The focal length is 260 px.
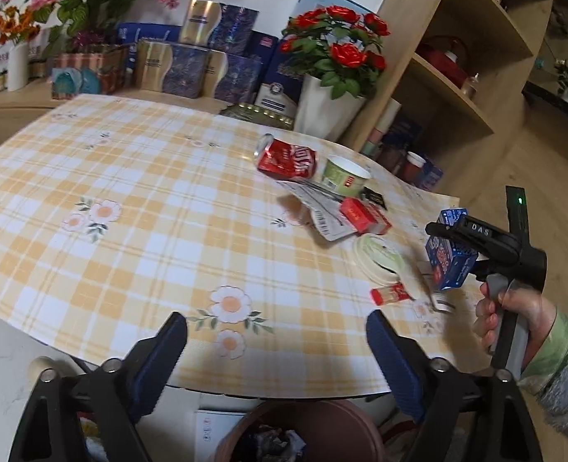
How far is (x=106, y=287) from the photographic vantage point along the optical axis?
0.576ft

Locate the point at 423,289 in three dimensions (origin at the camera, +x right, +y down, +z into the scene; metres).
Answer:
(0.222, 0.090, 0.355)

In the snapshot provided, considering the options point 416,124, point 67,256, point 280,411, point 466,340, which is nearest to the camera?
point 67,256

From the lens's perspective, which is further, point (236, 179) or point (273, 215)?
point (236, 179)

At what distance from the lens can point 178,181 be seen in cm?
31.5

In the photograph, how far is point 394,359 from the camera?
0.082 m

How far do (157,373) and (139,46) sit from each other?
901 mm

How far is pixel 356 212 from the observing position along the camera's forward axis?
0.372 m

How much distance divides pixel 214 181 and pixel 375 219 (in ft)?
0.817

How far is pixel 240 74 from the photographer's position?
0.686 m

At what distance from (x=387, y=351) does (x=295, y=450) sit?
421mm

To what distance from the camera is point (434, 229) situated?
11.37 inches

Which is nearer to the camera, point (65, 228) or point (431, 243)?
point (65, 228)

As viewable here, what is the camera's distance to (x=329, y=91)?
0.559 m

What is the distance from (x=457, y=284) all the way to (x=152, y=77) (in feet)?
3.009

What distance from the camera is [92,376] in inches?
2.19

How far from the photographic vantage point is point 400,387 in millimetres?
73

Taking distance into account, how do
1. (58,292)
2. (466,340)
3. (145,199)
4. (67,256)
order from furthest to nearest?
(466,340), (145,199), (67,256), (58,292)

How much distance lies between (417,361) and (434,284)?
14.00 inches

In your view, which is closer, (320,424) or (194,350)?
(194,350)

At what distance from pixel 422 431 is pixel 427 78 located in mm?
861

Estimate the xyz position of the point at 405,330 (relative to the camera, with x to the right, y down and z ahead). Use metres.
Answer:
(0.153, 0.122, 0.275)

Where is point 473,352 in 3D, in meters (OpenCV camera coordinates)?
(0.312, 0.192, 0.293)
